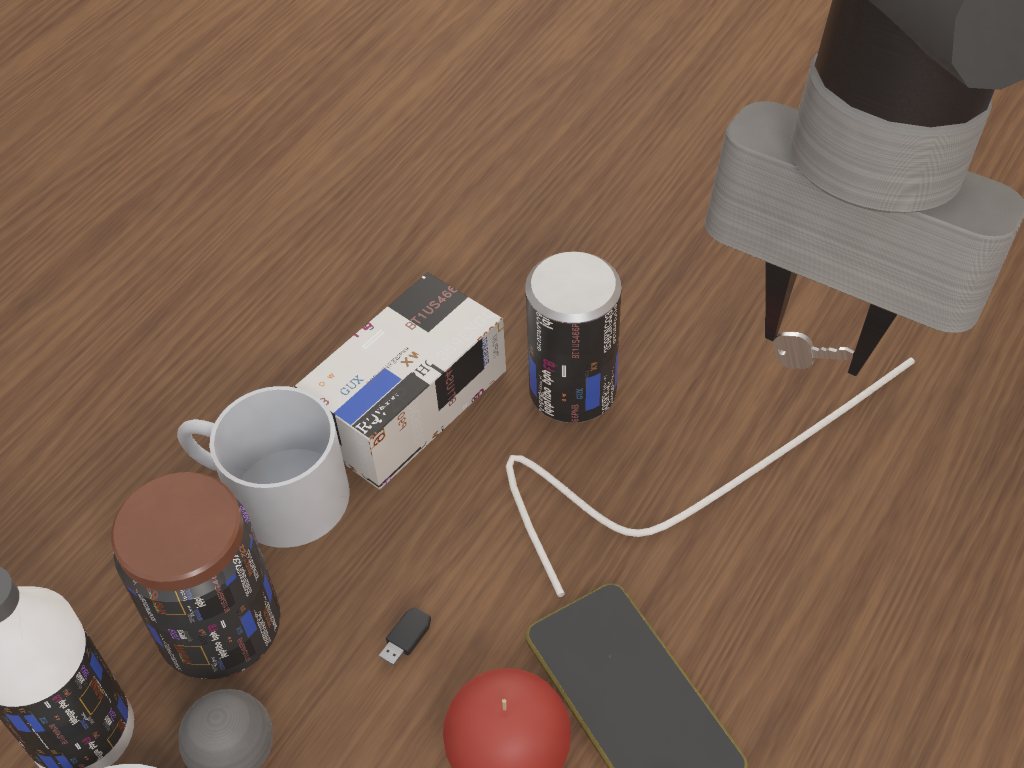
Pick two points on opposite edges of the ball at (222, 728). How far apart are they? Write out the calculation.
Real size: about 5.4 cm
Opposite edges: (180, 728), (272, 728)
Apparent size = 272 - 180 = 92 px
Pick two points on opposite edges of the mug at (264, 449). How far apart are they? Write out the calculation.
Real size: about 11.1 cm
Opposite edges: (241, 397), (307, 542)
Apparent size = sqrt((307 - 241)^2 + (542 - 397)^2) = 159 px
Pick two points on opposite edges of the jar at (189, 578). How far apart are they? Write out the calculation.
Real size: about 7.9 cm
Opposite edges: (136, 605), (258, 544)
Apparent size = sqrt((258 - 136)^2 + (605 - 544)^2) = 136 px
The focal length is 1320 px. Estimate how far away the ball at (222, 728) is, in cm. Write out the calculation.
Depth = focal length * real size / apparent size = 1320 * 5.4 / 92 = 77.5 cm
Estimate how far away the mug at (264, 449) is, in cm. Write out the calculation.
Depth = focal length * real size / apparent size = 1320 * 11.1 / 159 = 92.2 cm
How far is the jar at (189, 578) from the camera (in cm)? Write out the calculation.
Depth = focal length * real size / apparent size = 1320 * 7.9 / 136 = 76.7 cm
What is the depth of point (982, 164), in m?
1.14
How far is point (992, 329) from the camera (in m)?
1.02
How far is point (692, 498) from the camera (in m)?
0.94
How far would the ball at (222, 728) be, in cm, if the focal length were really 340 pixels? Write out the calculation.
Depth = focal length * real size / apparent size = 340 * 5.4 / 92 = 20.0 cm
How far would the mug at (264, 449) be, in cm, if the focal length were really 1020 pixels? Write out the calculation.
Depth = focal length * real size / apparent size = 1020 * 11.1 / 159 = 71.2 cm
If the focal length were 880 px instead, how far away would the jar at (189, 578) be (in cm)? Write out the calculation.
Depth = focal length * real size / apparent size = 880 * 7.9 / 136 = 51.1 cm
